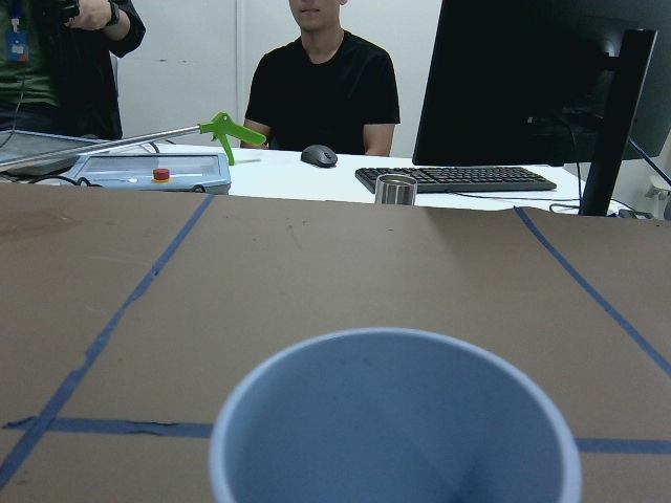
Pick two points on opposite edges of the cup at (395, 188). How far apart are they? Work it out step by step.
Physical size ≈ 5.6 cm
Opposite edges: (376, 188), (416, 190)
Apparent size = √((416 − 376)² + (190 − 188)²) = 40 px
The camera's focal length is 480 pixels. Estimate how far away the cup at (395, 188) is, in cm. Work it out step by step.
Depth = focal length × physical size ÷ apparent size = 480 × 5.6 ÷ 40 = 67.2 cm
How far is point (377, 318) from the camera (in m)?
0.384
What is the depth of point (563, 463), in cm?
13.2
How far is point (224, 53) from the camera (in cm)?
233.7
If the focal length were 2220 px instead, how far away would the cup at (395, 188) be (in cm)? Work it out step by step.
Depth = focal length × physical size ÷ apparent size = 2220 × 5.6 ÷ 40 = 310.8 cm
